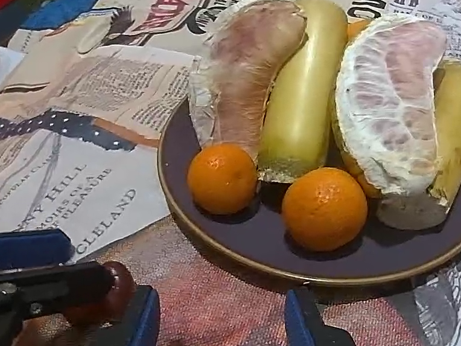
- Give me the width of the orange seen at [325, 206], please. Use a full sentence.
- The width across the orange seen at [325, 206] works out to 3.6 centimeters.
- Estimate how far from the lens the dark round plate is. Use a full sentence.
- The dark round plate has a depth from the camera of 15.2 centimeters.
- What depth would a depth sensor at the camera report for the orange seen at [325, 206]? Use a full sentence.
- The depth of the orange seen at [325, 206] is 14.4 centimeters.
